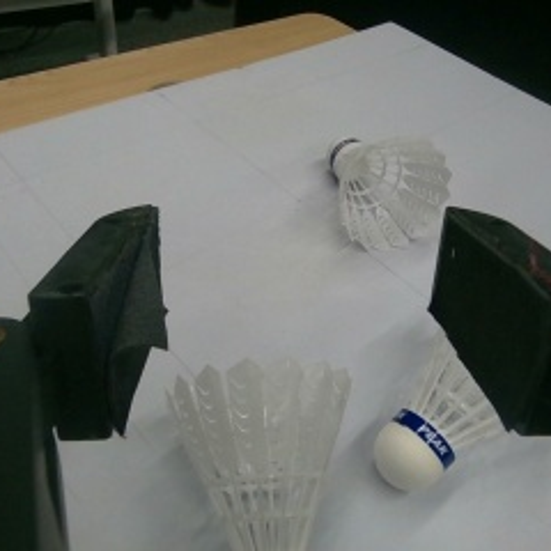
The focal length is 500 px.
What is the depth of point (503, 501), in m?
0.189
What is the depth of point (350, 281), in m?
0.258
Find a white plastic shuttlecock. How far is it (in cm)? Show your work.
Location: (393, 175)
Endpoints: (340, 193), (446, 193)
Apparent span = 446 - 340 = 106 px
Physical span ≈ 5.7 cm
Depth = focal length × physical span / apparent span = 500 × 5.7 / 106 = 26.9 cm
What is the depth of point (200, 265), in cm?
25.1
